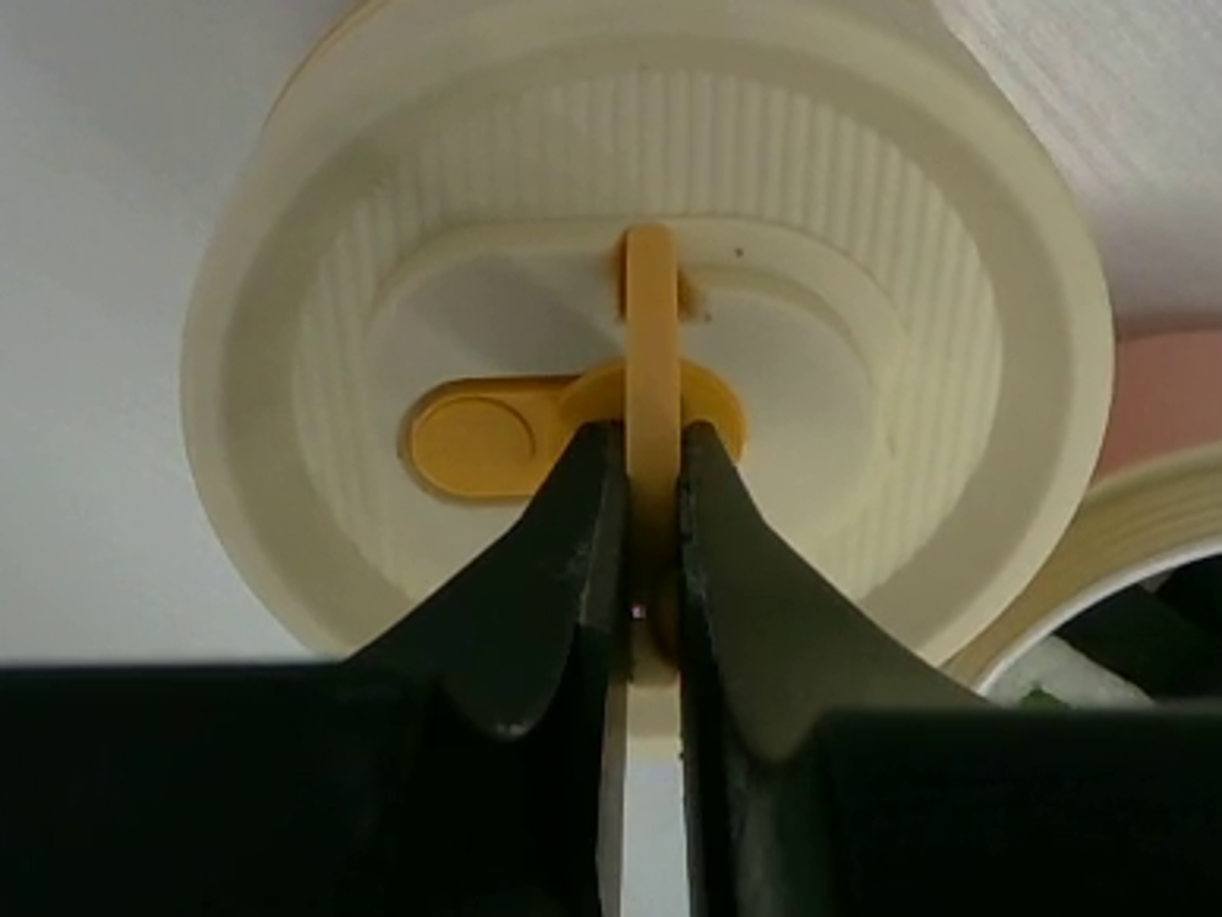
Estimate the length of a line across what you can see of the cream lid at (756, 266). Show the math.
True span ≈ 10.5 cm
Edge pixels: (205, 255), (1099, 274)
Apparent span = √((1099 - 205)² + (274 - 255)²) = 894 px
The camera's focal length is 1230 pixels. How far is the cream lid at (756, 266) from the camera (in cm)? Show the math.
Depth = focal length × true span / apparent span = 1230 × 10.5 / 894 = 14.4 cm
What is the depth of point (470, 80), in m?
0.135
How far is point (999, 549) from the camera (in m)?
0.161
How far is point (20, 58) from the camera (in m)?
0.200
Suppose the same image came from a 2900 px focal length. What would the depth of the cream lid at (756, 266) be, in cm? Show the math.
Depth = focal length × true span / apparent span = 2900 × 10.5 / 894 = 34.1 cm
